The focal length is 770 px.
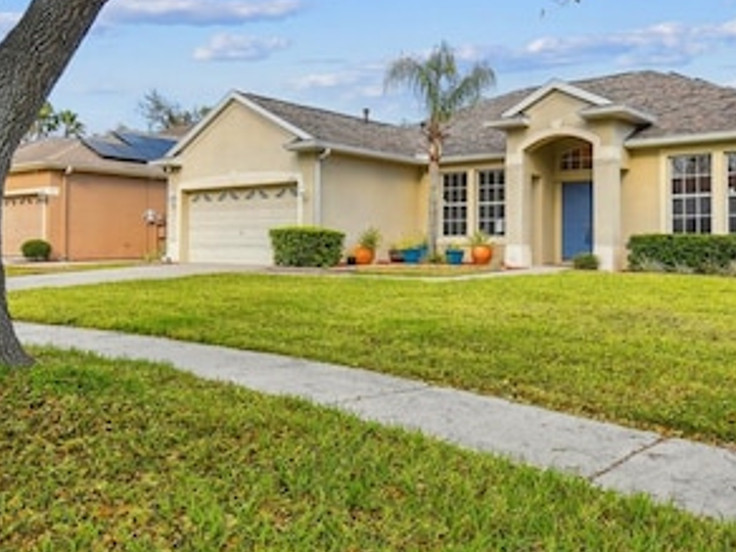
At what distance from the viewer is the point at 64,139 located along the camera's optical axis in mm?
28334

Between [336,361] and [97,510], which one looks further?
[336,361]

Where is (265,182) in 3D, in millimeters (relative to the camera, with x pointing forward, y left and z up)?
(19858, 2644, 2456)

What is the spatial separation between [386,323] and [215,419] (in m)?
4.36

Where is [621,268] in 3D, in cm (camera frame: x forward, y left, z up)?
(1702, -563, 20)

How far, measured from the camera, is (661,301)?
10103 millimetres

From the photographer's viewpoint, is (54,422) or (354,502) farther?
(54,422)

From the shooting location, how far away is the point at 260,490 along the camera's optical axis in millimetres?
3356

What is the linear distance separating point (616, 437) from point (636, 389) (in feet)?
3.74

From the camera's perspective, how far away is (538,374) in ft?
19.9

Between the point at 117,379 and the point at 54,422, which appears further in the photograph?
the point at 117,379

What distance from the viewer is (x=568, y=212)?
62.1ft

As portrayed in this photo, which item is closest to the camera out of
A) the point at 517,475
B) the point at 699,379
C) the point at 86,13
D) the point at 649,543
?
the point at 649,543

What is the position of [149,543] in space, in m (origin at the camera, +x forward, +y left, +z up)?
(2.86, 0.79, -0.96)

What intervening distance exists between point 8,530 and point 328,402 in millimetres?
2499

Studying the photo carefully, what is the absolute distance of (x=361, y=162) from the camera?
65.7 feet

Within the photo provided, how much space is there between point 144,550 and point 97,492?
607 mm

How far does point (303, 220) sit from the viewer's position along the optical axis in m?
19.0

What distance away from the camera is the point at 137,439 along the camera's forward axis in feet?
12.9

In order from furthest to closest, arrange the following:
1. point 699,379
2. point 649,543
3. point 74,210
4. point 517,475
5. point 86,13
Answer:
1. point 74,210
2. point 699,379
3. point 86,13
4. point 517,475
5. point 649,543

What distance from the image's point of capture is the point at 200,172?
847 inches

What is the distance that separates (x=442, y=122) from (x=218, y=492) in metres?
16.0

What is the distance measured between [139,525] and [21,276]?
14918mm
